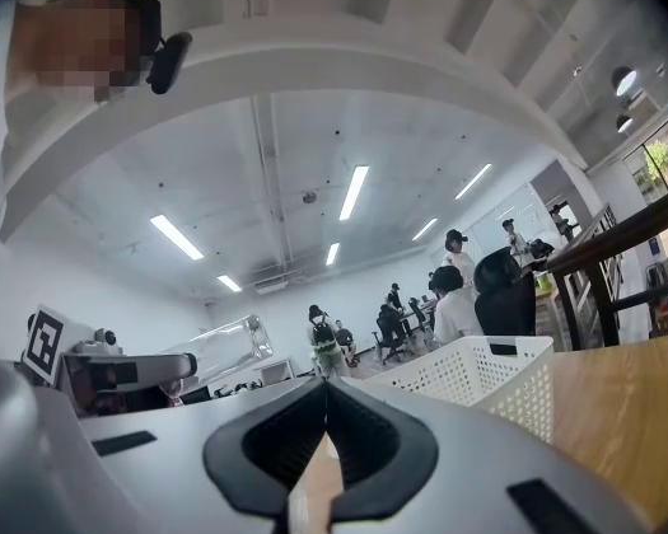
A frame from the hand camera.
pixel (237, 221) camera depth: 3.237 m
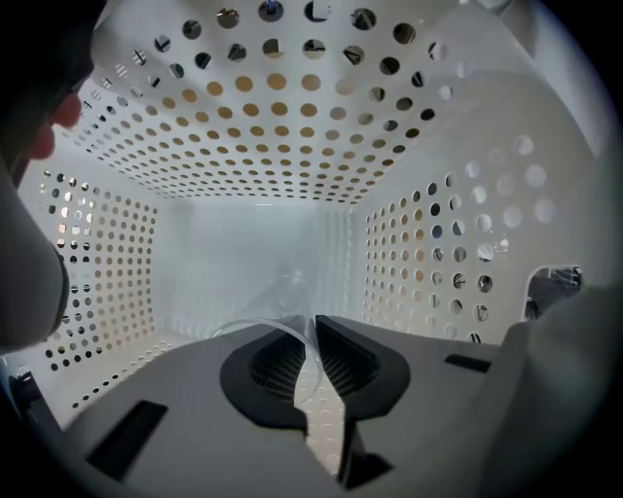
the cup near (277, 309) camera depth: 0.192 m
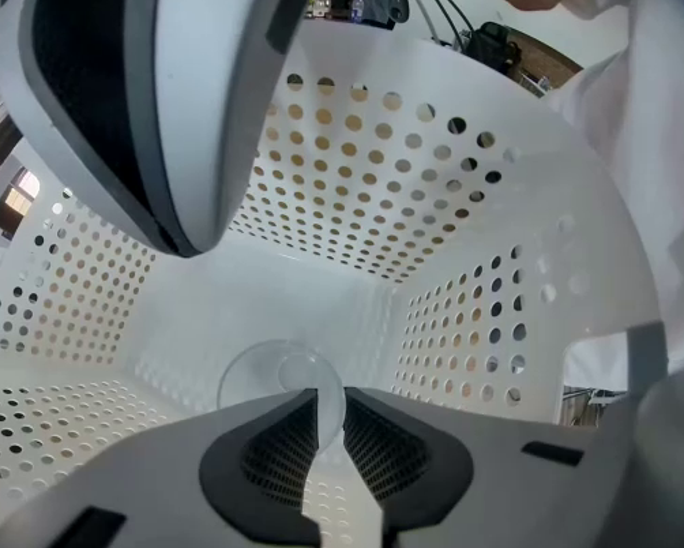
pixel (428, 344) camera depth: 0.164 m
